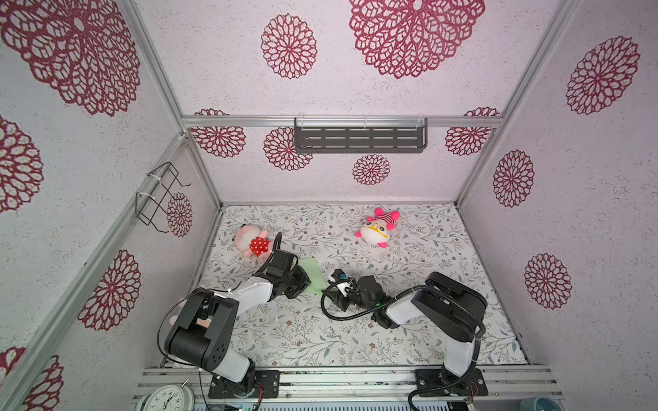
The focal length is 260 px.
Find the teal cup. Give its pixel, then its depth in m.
(536, 403), 0.664 m
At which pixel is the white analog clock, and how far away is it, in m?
(169, 397), 0.698 m
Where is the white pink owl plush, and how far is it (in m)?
(376, 230), 1.040 m
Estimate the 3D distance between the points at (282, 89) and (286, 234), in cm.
56.1
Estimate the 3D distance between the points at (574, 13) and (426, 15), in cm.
39.4
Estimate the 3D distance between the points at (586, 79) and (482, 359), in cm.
84.0
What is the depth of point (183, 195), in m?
1.00
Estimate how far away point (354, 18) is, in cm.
73.1
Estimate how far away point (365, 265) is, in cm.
102.3
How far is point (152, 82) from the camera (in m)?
0.82
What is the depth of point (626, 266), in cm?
58.4
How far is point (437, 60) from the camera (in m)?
0.81
